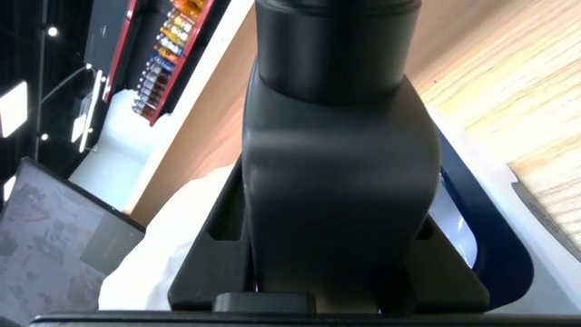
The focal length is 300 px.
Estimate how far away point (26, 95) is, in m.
3.982
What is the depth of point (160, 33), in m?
1.951
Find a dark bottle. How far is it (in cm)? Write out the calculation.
Location: (341, 148)
Endpoints: (242, 156), (438, 156)
Span in pixels = 438 - 242 = 196 px
True span: about 3.7 cm
Distance = focal length * true span / span in pixels = 300 * 3.7 / 196 = 5.7 cm
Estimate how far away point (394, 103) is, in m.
0.060
